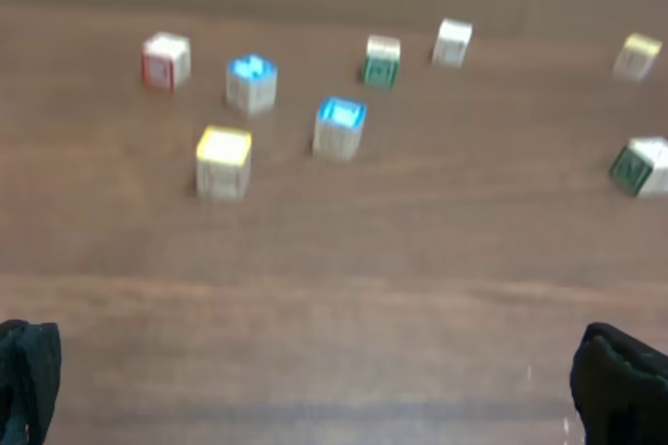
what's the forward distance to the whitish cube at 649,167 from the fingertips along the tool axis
25.9cm
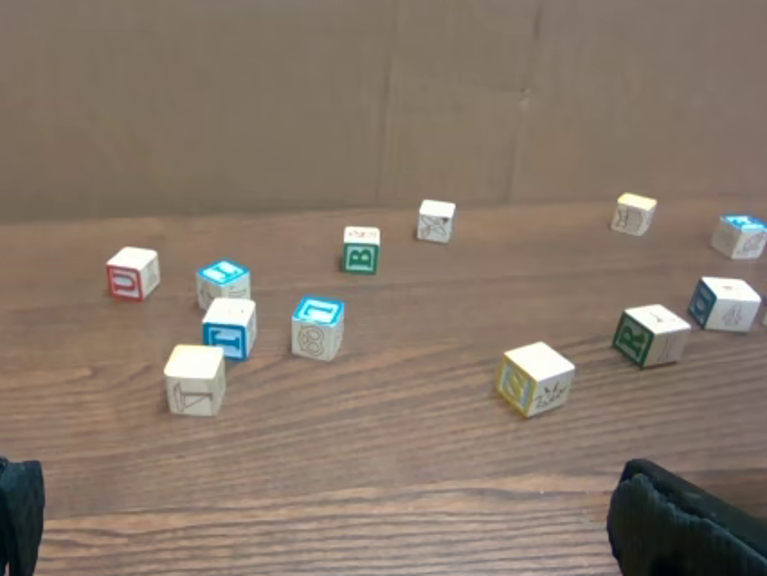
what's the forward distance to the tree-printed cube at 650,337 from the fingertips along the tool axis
25.9cm
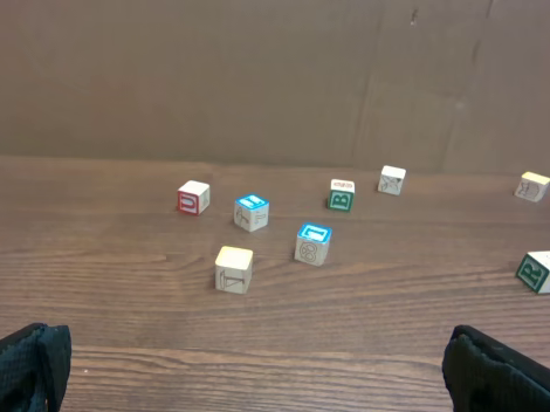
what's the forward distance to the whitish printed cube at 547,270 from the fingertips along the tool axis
22.7cm
